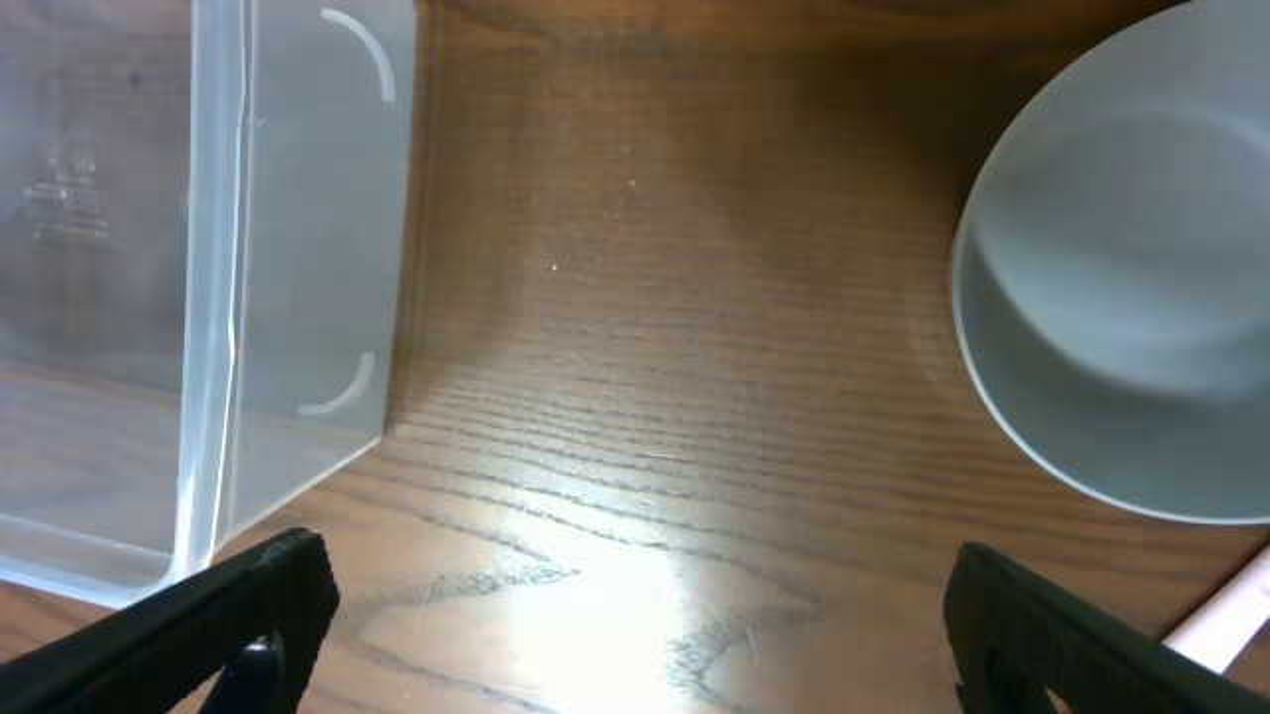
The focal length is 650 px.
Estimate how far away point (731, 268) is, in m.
0.210
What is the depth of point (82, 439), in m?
0.268
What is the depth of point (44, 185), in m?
0.252
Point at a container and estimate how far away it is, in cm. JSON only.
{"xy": [1114, 258], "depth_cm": 18.7}
